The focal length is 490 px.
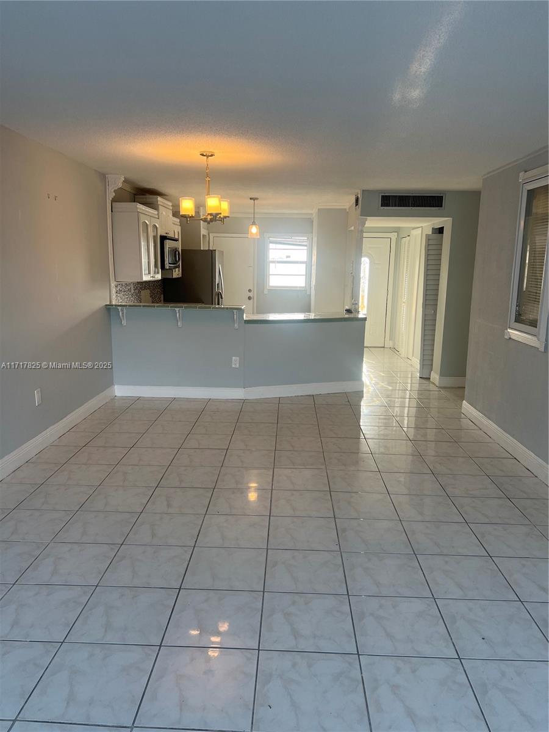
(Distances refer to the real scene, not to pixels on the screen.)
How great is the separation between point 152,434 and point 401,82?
3110 millimetres

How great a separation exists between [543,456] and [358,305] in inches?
128

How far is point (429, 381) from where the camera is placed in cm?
623

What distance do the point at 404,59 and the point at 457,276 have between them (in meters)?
3.95

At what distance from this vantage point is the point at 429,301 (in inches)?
246

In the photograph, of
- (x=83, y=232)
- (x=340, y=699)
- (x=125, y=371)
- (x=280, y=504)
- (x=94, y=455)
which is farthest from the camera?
(x=125, y=371)

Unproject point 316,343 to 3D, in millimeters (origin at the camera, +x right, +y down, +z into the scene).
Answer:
(462, -246, 5375)

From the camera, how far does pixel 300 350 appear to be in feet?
17.5

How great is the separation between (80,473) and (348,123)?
2.86 m

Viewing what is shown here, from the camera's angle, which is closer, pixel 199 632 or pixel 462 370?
pixel 199 632

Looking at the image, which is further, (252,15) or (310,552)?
(310,552)

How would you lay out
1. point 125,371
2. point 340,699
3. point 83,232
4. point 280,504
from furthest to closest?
point 125,371 → point 83,232 → point 280,504 → point 340,699

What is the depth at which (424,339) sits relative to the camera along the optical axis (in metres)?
6.29

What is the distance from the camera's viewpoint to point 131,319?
514 centimetres

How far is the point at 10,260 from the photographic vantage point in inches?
128

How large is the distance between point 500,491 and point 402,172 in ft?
9.43

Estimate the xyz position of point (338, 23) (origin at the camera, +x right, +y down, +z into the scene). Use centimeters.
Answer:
(23, -125, 177)

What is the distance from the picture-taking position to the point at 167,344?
5.19 meters

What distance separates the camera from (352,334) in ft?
18.1

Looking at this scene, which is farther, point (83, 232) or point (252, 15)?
point (83, 232)

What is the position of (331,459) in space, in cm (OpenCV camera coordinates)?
(43, 70, 364)

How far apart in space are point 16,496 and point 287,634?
77.6 inches

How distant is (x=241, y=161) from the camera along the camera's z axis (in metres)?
4.14
